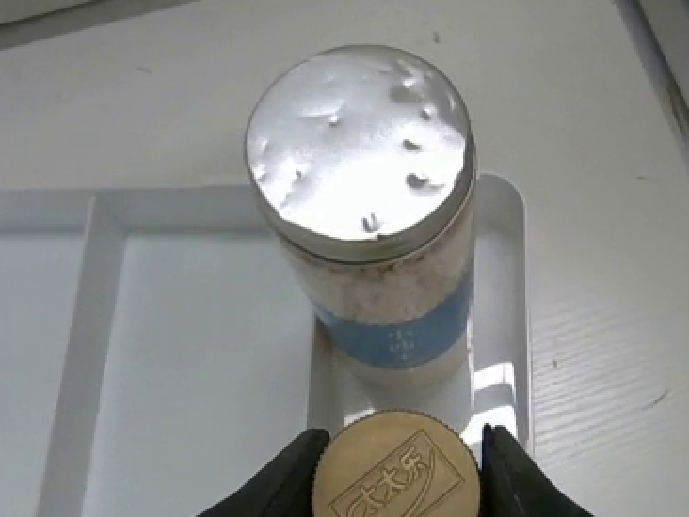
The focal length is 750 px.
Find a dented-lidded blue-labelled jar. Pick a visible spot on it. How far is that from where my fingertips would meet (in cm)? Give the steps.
Where the fingertips would meet: pixel (408, 443), depth ~ 14.9 cm
Dented-lidded blue-labelled jar: pixel (362, 158), depth ~ 17.9 cm
Ahead = object depth - fingertip depth = 17.9 - 14.9 = 3.0 cm
Right of the fingertips ~ -1.2 cm
Down from the fingertips ~ -6.5 cm
Distance = sqrt(ahead**2 + right**2 + down**2) = sqrt(3.0**2 + (-1.2)**2 + (-6.5)**2) = 7.3 cm
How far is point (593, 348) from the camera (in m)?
0.314
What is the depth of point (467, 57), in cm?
36.5
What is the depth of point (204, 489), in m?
0.300
